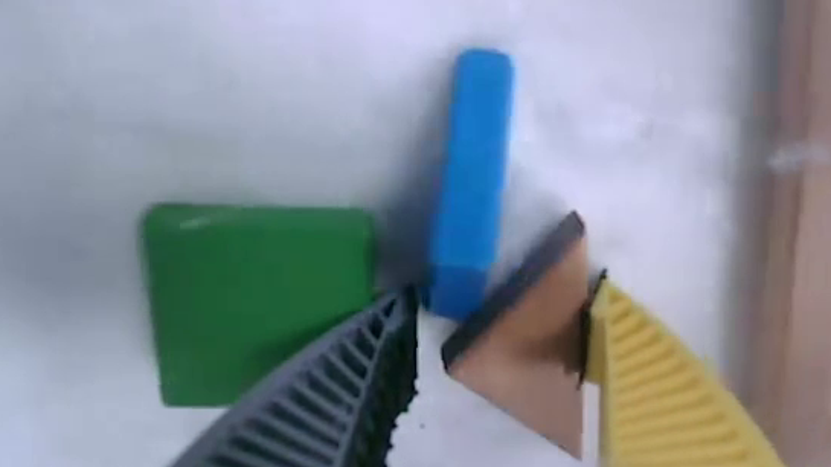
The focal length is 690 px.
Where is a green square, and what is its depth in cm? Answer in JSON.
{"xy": [249, 281], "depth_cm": 11.1}
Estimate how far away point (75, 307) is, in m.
0.122
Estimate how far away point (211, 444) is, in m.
0.087
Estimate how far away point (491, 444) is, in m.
0.134
